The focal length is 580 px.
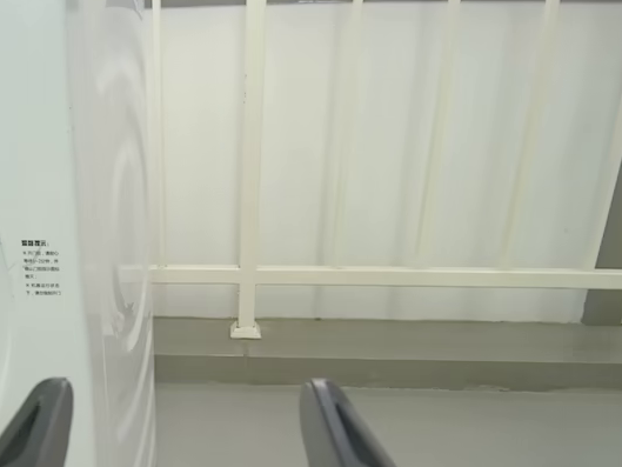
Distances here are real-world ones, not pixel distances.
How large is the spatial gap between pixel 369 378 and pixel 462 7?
795 mm

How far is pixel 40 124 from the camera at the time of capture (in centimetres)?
39.7

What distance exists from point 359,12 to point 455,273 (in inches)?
23.35

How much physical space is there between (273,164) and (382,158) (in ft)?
0.778

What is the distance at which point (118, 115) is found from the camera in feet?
1.834

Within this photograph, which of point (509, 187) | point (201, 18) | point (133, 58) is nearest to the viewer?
point (133, 58)

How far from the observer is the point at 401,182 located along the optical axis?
1379 mm

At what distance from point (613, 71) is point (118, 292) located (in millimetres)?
1260

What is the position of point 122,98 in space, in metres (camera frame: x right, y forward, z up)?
(-0.192, 0.583, 0.141)

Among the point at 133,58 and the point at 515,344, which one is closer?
the point at 133,58

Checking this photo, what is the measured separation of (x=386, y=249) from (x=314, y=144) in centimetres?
29.7

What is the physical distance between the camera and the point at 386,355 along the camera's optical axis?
4.265ft

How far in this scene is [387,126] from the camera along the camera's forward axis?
4.419ft

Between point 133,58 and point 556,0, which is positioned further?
point 556,0

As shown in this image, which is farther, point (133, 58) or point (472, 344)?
point (472, 344)

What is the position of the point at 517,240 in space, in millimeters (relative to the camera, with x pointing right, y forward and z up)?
(466, 1499, -22)

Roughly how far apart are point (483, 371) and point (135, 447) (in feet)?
2.840

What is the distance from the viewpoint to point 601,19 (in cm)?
140.7

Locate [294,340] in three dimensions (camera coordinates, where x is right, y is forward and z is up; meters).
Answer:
(-0.039, 1.336, -0.244)

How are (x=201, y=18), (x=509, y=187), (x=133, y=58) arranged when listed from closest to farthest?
1. (x=133, y=58)
2. (x=201, y=18)
3. (x=509, y=187)

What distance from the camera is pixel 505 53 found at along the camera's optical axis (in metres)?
1.385

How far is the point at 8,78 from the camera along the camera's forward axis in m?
0.387

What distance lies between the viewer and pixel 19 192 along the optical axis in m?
0.404
